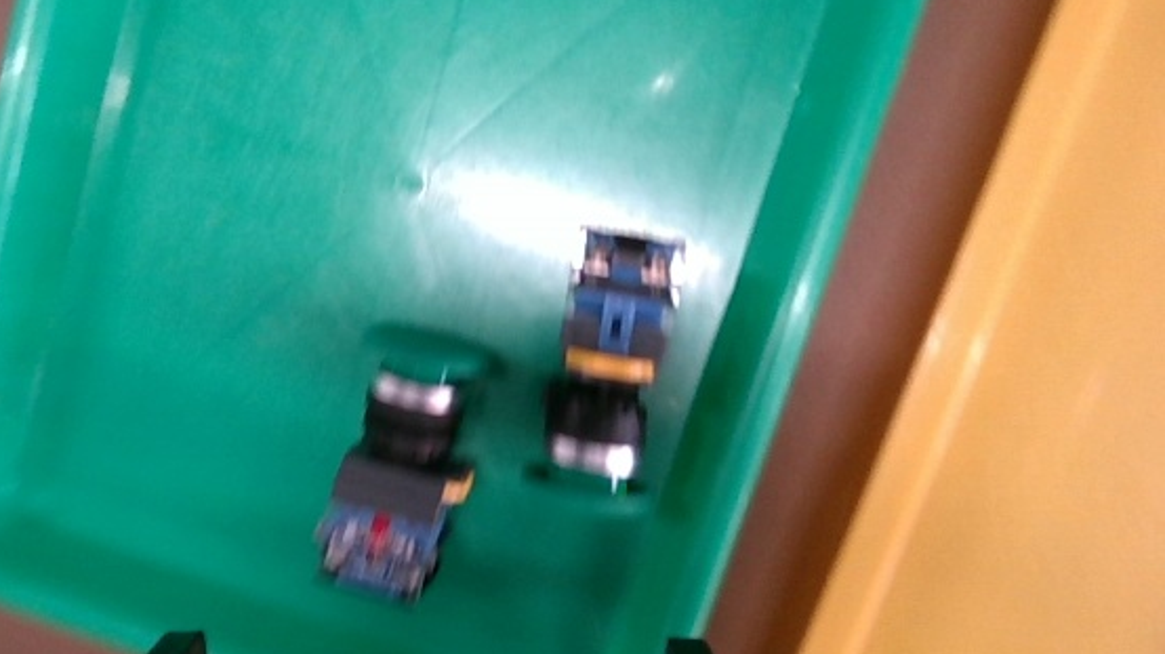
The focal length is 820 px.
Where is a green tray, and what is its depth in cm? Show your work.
Position in the image: (242, 110)
Edge pixels: (4, 60), (802, 345)
Apparent size = √((802 - 4)² + (345 - 60)²) = 847 px
Real size ≈ 25.0 cm
Depth = focal length · real size / apparent size = 820 · 25.0 / 847 = 24.2 cm
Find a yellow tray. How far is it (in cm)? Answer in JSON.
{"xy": [1063, 486], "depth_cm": 24.3}
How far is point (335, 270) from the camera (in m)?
0.26
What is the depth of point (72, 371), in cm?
27.5
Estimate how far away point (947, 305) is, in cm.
21.7
